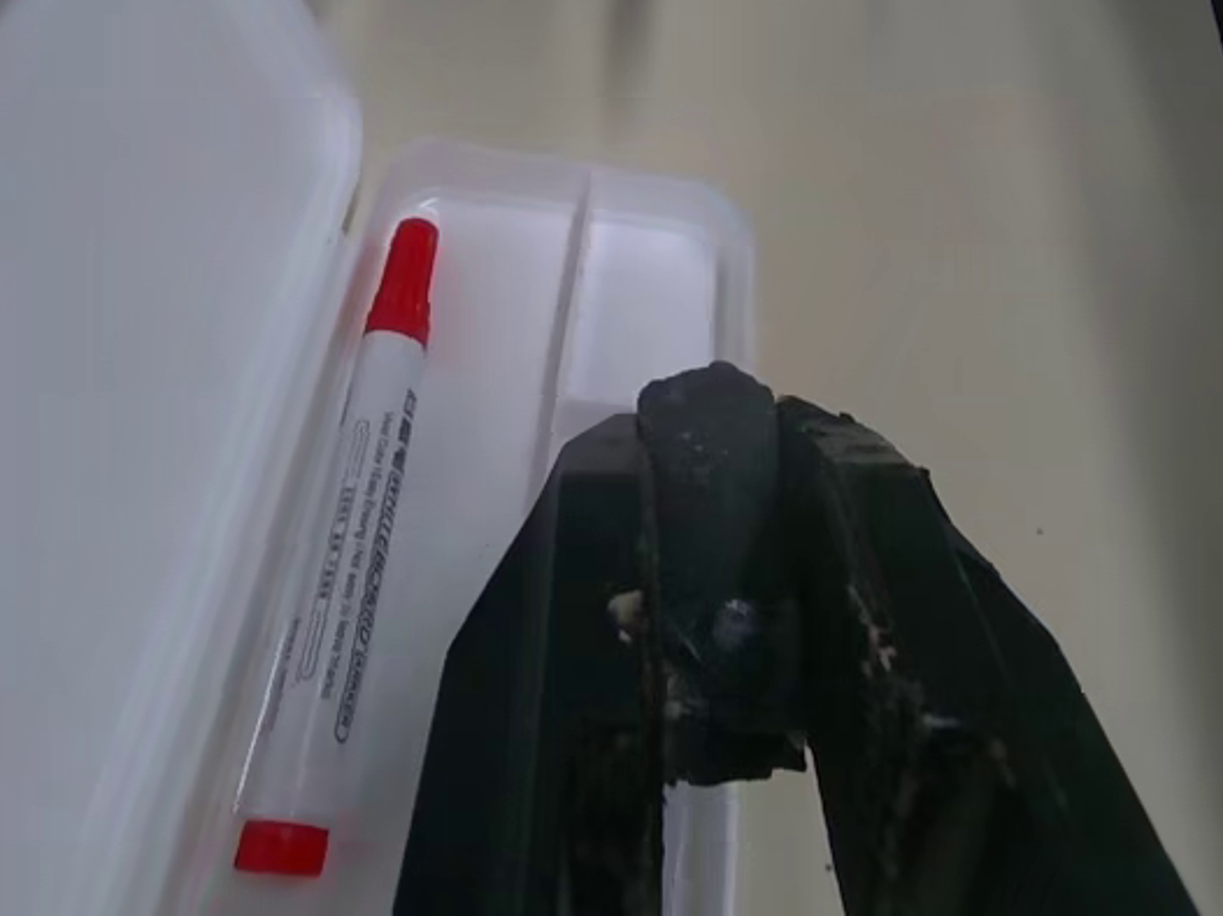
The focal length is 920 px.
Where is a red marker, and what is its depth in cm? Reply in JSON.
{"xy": [296, 782], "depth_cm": 14.3}
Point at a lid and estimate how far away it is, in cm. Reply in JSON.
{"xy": [126, 126], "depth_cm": 13.7}
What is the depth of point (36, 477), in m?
0.121
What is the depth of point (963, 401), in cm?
20.4
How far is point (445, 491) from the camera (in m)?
0.178
